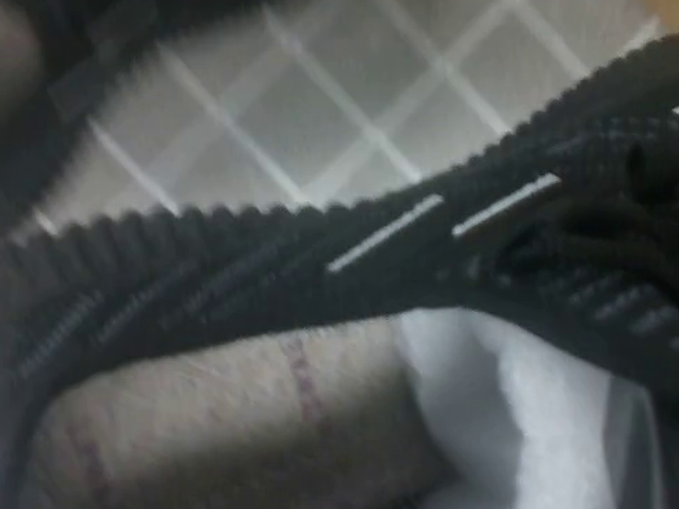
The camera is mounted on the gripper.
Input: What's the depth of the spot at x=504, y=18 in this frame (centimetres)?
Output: 35.3 cm
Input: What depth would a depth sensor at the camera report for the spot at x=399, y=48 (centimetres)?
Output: 35.3 cm
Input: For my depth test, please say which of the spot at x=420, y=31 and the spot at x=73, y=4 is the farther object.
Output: the spot at x=420, y=31
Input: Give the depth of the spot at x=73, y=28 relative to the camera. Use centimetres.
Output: 29.1 cm
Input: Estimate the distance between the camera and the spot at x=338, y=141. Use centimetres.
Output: 35.4 cm
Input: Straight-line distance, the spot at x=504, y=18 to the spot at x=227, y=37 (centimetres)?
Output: 11.7 cm
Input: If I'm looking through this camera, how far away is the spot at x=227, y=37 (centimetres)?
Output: 35.1 cm
